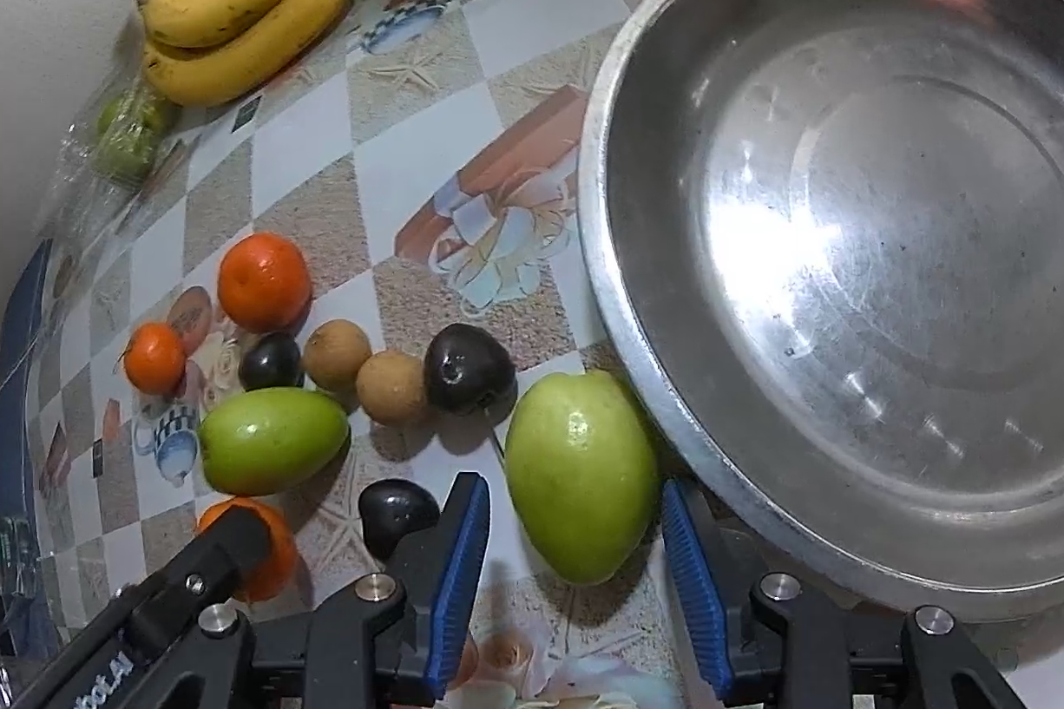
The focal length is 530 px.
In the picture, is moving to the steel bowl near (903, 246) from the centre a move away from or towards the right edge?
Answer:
towards
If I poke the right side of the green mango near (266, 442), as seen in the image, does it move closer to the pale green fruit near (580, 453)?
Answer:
no
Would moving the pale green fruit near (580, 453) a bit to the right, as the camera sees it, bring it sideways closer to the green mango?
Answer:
no
